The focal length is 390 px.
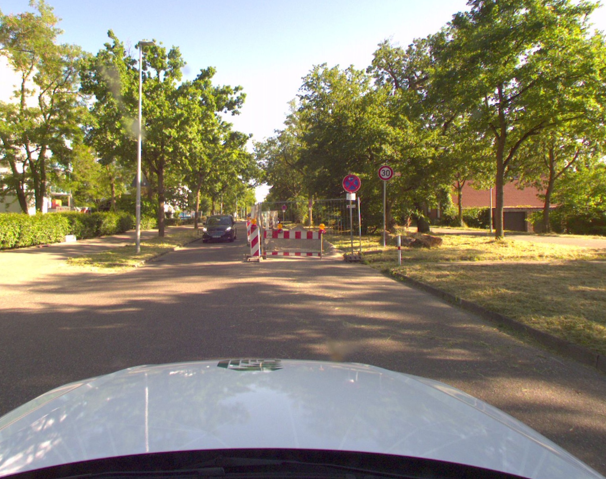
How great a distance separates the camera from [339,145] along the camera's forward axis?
68.0 ft

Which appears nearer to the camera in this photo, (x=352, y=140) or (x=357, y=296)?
(x=357, y=296)

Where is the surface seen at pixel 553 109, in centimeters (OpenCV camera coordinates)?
(850, -450, 1474)

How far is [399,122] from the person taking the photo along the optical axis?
72.6 ft

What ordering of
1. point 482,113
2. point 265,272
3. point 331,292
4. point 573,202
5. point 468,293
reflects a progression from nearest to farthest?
point 468,293
point 331,292
point 265,272
point 482,113
point 573,202

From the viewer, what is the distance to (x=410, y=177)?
2101 centimetres

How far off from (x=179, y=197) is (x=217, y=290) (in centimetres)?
4693

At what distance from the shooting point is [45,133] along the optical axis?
21.6 m

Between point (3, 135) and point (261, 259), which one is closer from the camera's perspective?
point (261, 259)

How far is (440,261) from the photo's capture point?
13.2 m

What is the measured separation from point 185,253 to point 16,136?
42.4ft

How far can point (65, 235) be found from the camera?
19.3 meters

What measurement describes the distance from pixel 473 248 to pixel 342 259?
526 cm

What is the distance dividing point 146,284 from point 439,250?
10636mm

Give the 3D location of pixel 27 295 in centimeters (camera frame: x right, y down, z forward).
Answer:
(-590, 120, 761)

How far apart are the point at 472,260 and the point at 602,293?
6.04 meters

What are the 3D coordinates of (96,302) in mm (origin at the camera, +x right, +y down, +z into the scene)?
(-3899, 1177, 6889)

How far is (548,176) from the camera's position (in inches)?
1084

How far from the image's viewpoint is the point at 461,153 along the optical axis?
18.1m

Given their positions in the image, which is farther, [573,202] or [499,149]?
[573,202]

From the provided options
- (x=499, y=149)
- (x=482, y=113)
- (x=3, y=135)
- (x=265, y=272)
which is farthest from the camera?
(x=3, y=135)

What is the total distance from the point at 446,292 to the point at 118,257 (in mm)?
10850

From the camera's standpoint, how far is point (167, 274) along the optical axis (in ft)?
33.5
